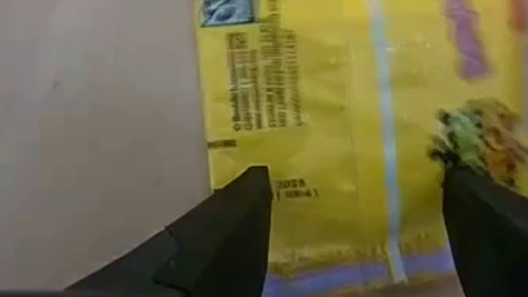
The in-plane displacement between the gripper axis and the flat yellow foil candy packet amounts to 0.1 cm right and 1.5 cm up.
The forward offset of the flat yellow foil candy packet from the gripper's fingertips along the gripper's axis is 0.7 cm.
